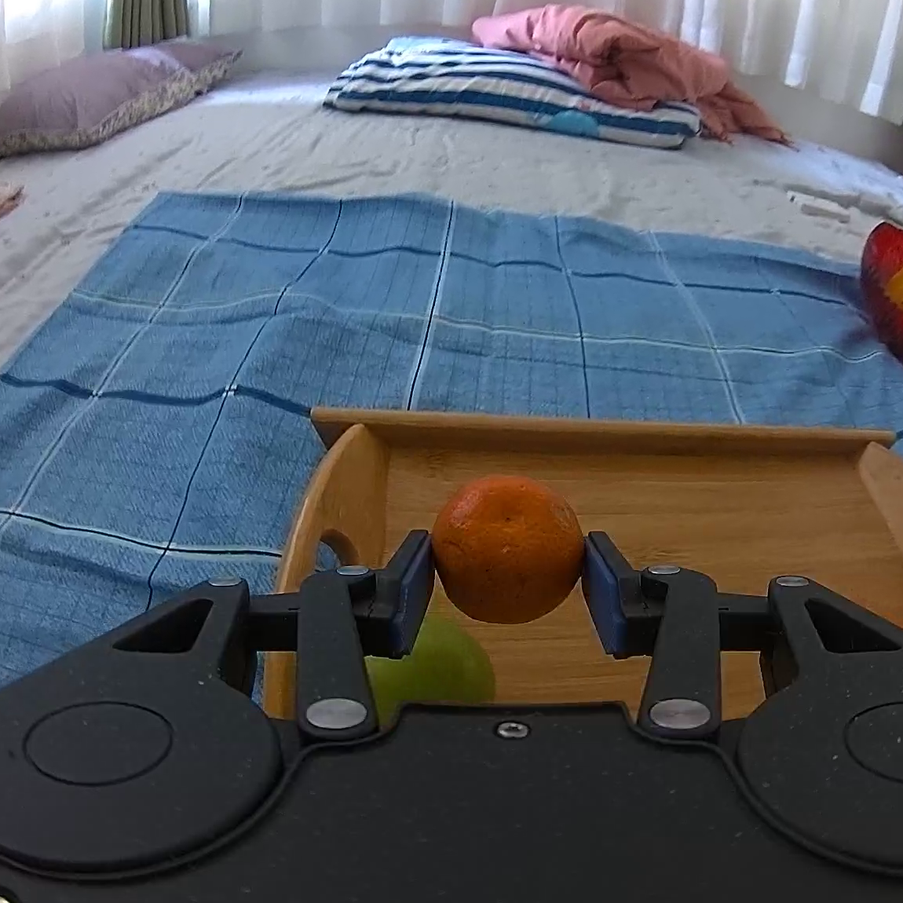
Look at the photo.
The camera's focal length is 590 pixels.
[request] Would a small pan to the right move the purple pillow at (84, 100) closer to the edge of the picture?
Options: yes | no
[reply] yes
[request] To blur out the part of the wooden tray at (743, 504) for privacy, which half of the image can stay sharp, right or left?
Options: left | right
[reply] left
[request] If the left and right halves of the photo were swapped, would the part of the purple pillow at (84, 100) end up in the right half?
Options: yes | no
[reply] yes
